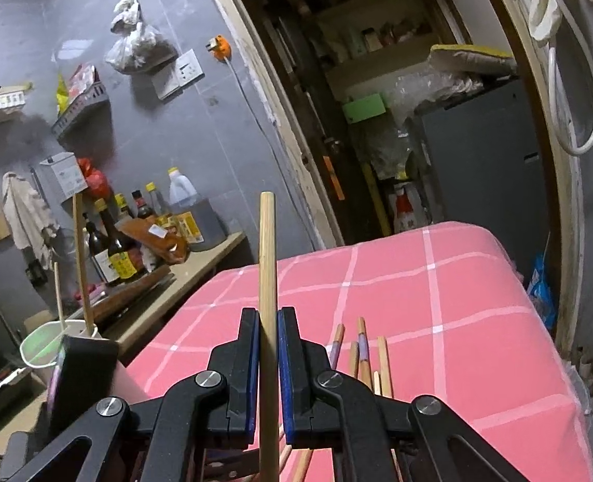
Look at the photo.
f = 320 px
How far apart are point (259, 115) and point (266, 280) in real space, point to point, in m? Roughly 0.743 meters.
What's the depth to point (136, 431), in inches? The camera is 2.3 inches from point (136, 431).
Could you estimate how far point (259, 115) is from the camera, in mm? The camera is 781 millimeters from point (259, 115).
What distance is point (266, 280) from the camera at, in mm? Maybe 126 millimeters.
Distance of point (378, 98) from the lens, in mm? The camera is 1699 millimeters from point (378, 98).
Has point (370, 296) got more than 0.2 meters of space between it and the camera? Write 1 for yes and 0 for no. 1
